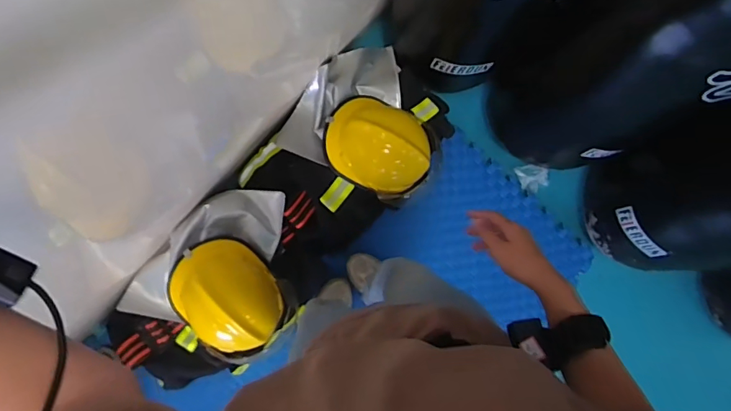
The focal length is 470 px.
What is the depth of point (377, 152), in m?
1.190
